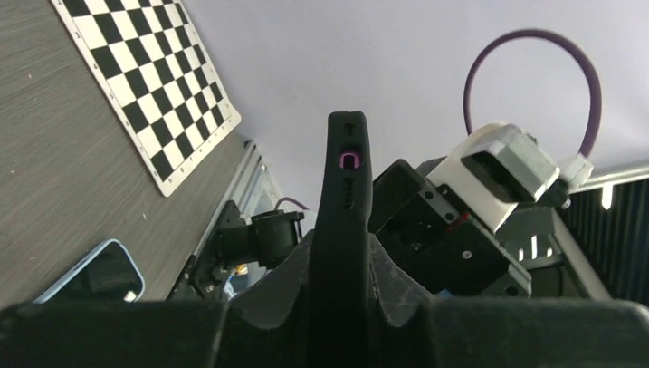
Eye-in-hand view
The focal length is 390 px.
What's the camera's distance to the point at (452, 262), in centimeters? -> 25.4
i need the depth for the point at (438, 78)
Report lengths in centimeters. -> 77.9
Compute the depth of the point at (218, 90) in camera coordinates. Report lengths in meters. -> 0.789
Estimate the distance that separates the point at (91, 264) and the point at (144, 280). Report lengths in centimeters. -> 8.8
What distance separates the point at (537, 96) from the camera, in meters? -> 0.780
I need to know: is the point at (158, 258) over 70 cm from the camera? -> No
